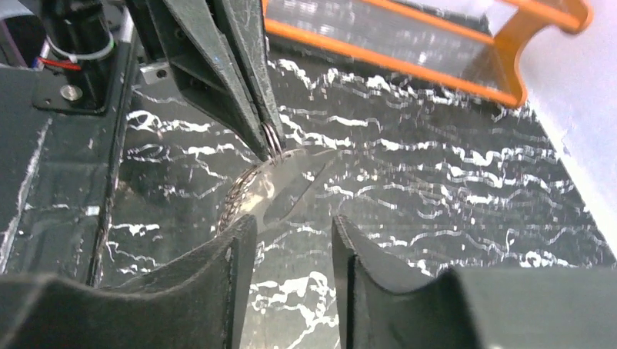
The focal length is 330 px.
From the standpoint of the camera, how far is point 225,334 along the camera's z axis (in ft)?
0.266

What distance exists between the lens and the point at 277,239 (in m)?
0.362

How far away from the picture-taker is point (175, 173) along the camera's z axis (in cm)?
36.6

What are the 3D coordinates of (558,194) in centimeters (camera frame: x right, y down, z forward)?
(41.2, 3.4, 54.3)

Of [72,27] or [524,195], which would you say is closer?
[72,27]

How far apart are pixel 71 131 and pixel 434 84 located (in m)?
0.545

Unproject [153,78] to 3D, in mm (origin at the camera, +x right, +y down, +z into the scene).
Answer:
(-94, -58, 202)

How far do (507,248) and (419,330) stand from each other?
49.6cm

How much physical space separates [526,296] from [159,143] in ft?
1.305

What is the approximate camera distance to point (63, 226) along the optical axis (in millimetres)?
308

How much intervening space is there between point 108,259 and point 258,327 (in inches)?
6.01

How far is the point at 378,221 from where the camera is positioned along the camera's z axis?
0.413 m

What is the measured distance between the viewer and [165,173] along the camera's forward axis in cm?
36.3

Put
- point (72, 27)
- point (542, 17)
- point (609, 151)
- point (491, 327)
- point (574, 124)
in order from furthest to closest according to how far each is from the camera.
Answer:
1. point (574, 124)
2. point (609, 151)
3. point (542, 17)
4. point (72, 27)
5. point (491, 327)

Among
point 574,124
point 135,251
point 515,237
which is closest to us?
point 135,251

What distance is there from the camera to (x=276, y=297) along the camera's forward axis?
0.331 meters

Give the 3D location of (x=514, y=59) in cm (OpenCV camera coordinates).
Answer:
(38.9, -21.7, 62.8)

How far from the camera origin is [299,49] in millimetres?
531

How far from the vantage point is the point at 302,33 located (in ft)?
1.687

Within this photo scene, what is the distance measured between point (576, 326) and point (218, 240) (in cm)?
9.7

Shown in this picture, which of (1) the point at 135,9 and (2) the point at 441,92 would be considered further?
(2) the point at 441,92

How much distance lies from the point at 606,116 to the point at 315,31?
505 mm

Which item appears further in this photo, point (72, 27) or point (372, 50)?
point (372, 50)
